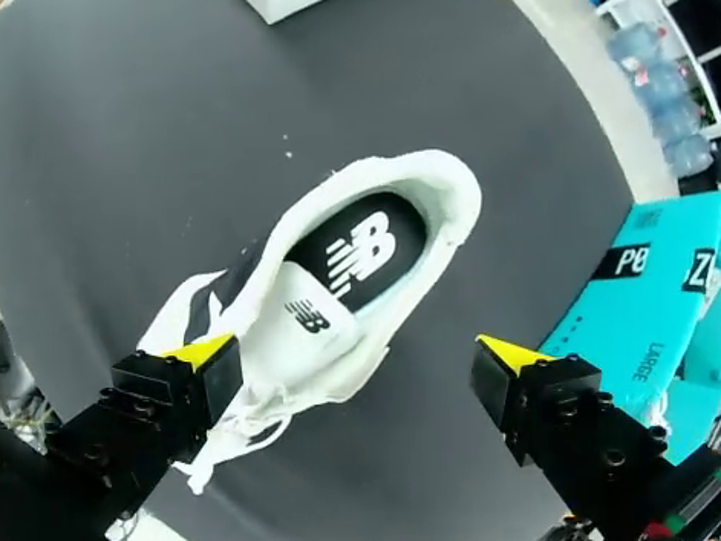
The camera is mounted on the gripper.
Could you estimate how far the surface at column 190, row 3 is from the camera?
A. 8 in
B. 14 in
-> A
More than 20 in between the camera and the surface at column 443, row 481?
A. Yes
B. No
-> B
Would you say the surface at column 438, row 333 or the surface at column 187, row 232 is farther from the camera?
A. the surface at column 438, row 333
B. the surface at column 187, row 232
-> A
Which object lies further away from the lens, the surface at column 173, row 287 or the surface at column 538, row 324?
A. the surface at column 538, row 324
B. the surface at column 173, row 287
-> A
